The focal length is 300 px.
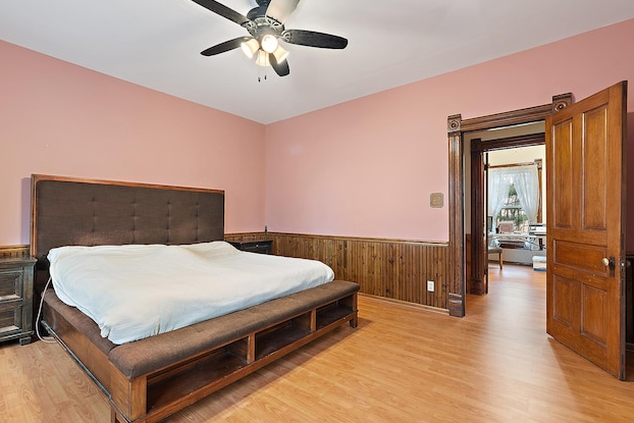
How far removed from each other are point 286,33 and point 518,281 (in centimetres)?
547

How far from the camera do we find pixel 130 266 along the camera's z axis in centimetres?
262

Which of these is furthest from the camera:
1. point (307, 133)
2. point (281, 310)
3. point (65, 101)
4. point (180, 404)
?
point (307, 133)

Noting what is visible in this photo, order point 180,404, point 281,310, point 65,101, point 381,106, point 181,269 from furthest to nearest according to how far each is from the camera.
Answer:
point 381,106
point 65,101
point 181,269
point 281,310
point 180,404

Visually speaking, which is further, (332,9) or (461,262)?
(461,262)

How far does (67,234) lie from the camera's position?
10.1 feet

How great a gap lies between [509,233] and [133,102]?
27.6ft

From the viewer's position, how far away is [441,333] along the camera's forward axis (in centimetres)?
297

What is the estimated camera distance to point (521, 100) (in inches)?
123

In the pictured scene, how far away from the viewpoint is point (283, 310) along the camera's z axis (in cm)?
229

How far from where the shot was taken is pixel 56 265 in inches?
103

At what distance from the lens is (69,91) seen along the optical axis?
10.7ft

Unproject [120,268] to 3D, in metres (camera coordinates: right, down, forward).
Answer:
(-1.64, 0.48, 2.50)

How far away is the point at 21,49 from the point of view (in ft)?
9.70

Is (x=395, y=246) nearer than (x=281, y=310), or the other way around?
(x=281, y=310)

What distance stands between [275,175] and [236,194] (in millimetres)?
789

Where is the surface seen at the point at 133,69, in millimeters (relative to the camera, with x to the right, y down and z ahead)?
(-2089, -1606, 3415)

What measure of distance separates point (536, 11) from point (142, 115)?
14.0ft

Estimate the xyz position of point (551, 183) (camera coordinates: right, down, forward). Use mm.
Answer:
(2209, -258, 2873)

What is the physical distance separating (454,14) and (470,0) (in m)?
0.18

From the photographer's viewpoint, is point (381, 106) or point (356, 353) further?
point (381, 106)

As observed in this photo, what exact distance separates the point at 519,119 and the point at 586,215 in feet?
3.86

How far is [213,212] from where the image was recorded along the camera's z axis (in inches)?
175
